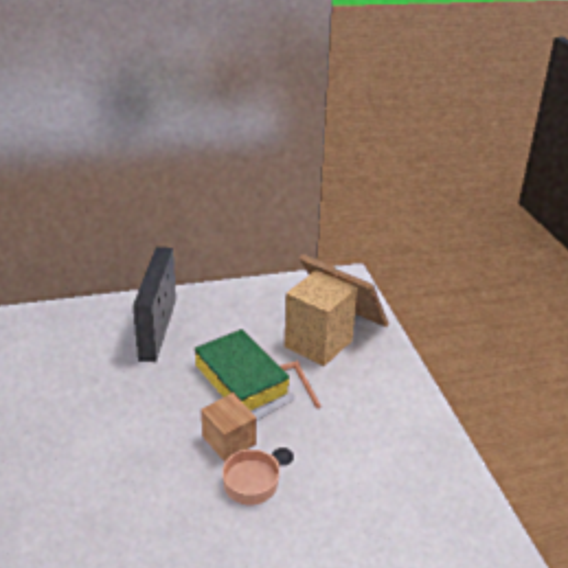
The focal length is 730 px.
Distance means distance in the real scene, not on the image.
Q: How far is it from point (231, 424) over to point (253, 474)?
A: Approximately 0.053m
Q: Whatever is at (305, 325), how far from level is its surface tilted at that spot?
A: Approximately 90 degrees
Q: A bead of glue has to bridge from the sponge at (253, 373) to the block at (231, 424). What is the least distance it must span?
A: Approximately 0.008m
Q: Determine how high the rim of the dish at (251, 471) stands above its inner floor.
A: Approximately 0.013m
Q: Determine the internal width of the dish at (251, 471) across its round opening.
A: Approximately 0.052m
